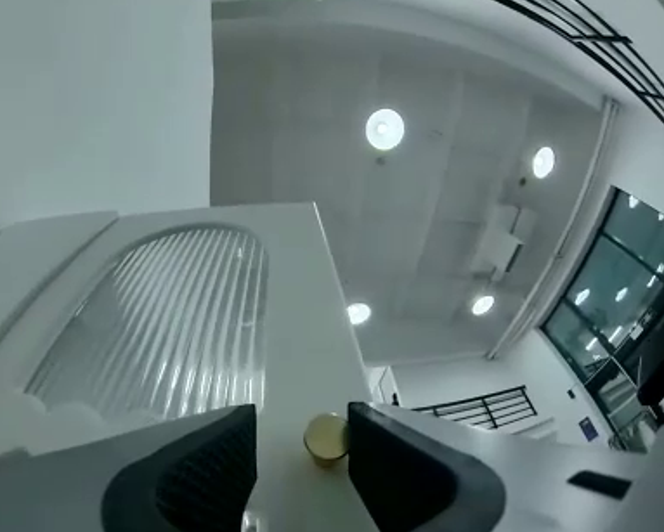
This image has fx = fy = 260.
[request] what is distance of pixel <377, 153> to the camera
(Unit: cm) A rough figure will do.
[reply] 459 cm.
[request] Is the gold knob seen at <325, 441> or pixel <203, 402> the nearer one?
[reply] The gold knob seen at <325, 441>.
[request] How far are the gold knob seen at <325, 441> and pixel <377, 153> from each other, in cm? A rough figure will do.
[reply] 503 cm.
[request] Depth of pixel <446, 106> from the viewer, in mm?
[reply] 4225 mm.
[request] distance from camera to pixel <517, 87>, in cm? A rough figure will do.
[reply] 404 cm.
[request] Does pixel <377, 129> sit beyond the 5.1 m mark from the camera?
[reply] No.
